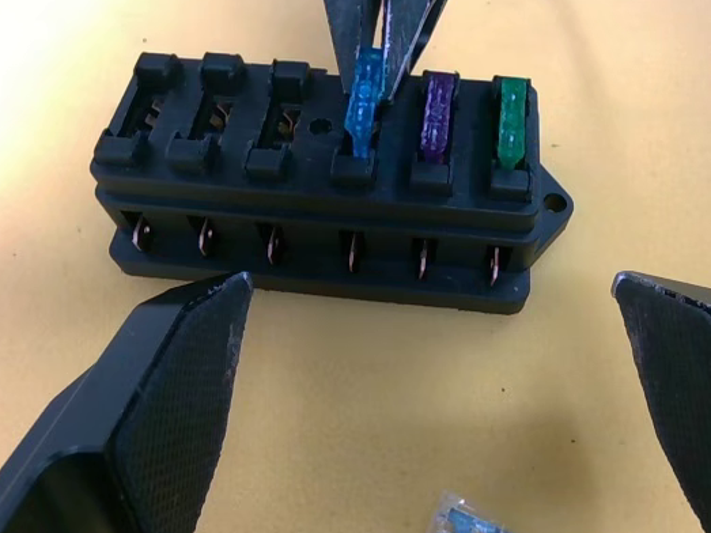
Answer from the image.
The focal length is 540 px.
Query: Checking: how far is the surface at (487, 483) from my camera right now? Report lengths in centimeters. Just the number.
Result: 10.7
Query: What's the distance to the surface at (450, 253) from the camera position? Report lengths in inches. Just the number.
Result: 4.5
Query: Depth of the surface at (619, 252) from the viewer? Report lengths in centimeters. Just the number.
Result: 12.8
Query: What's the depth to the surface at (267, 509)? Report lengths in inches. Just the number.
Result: 4.3
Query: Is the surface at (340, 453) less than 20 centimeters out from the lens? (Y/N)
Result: Y
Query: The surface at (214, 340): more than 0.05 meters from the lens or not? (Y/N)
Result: Y
